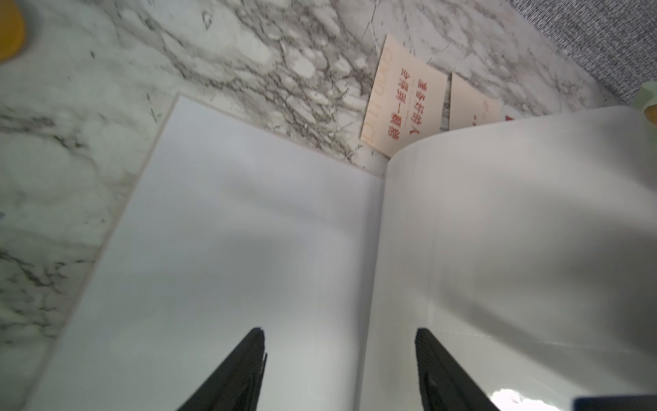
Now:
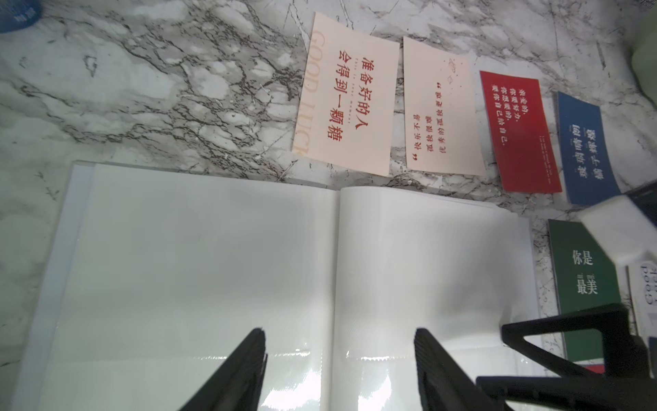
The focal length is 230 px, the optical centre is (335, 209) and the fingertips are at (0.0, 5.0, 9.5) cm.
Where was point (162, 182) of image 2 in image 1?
[247, 133]
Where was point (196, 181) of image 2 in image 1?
[275, 141]
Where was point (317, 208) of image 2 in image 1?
[371, 194]
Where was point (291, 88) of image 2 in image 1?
[364, 86]
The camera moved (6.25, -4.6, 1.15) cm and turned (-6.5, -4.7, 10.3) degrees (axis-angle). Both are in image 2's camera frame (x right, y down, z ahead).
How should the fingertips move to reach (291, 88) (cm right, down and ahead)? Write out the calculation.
In image 1: (364, 86)
Lens distortion: small
Corrected for the turn = (364, 86) rotated by (6.5, 4.7, -10.3) degrees = (359, 43)
Parallax in x = 359 - 291 = 68 px
Pixels from centre = 359 - 335 = 24 px
Depth = (focal length × move right - pixels from centre × move ahead) / parallax = (230 × 6.25 - 24 × 1.15) / 68 = (1437.5 - 27.6) / 68 = 1409.9 / 68 = 20.7 cm
Right of the camera ≈ -4.0 cm
Down from the camera ≈ -10.2 cm
Offset = (right, down, depth) - fingertips = (-4.0, -10.2, 20.7) - (0.0, 5.0, 9.5) = (-4.0, -15.2, 11.2) cm
Would the fingertips close on that exact spot? no
